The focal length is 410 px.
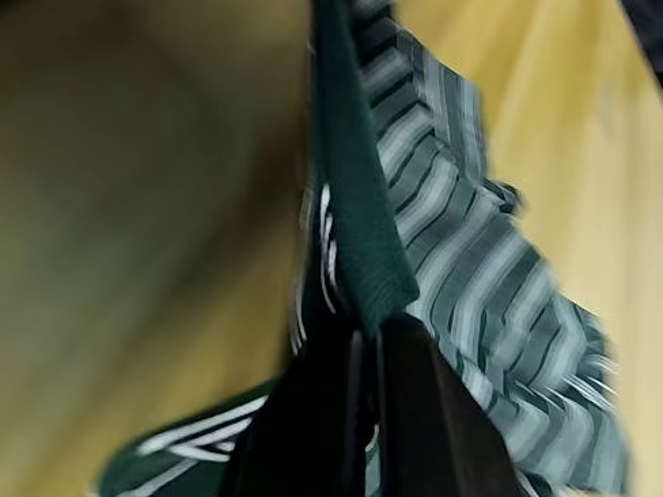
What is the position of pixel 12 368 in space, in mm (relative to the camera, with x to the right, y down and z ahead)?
(-101, 39, 139)

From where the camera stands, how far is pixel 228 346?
175mm

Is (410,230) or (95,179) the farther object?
(410,230)

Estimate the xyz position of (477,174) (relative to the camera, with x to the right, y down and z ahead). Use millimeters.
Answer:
(96, -49, 267)

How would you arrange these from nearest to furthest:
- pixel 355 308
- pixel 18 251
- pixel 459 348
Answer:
pixel 355 308, pixel 18 251, pixel 459 348

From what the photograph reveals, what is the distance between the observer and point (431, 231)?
22.4 centimetres

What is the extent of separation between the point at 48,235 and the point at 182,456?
0.303 feet

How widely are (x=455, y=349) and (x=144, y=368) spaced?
0.469 ft

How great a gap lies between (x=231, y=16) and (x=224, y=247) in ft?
0.409

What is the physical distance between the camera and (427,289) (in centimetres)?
21.0

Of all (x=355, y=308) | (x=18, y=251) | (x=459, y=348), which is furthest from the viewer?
(x=459, y=348)

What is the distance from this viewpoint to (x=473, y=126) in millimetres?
287

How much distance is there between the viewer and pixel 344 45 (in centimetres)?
13.5

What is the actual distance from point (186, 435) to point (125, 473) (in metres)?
0.022

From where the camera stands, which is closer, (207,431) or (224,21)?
(207,431)

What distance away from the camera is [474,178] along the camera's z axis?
263mm

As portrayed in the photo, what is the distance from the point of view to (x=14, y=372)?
139mm

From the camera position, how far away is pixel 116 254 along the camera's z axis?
0.540ft

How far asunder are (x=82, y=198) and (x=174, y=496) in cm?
11.4

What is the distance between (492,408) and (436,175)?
0.134 m

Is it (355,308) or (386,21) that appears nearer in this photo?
(355,308)

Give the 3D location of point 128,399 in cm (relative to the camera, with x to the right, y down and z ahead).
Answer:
(-7.2, 5.5, 15.2)

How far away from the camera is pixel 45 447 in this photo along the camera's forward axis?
0.449 ft
